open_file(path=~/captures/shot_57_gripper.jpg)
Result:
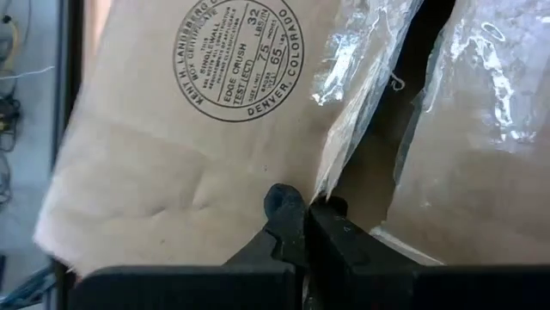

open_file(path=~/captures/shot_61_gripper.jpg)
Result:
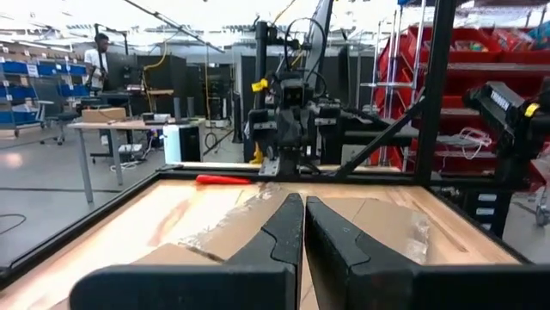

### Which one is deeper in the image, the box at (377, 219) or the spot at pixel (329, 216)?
The box at (377, 219)

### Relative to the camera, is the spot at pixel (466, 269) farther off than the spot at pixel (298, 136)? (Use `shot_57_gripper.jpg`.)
No

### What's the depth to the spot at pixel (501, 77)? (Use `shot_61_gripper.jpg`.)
210.4 cm

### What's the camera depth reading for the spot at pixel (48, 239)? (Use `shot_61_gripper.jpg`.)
43.9 cm

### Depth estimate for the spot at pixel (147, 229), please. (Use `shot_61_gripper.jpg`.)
51.2 cm

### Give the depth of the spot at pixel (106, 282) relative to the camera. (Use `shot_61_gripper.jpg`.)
3.4 cm

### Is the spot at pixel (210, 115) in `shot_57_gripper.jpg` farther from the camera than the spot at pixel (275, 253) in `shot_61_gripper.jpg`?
Yes

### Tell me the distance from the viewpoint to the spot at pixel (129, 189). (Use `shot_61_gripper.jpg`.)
65.7 cm

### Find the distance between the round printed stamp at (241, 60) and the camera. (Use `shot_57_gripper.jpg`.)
13.5 cm

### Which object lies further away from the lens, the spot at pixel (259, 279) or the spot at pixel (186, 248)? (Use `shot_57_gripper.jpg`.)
The spot at pixel (186, 248)

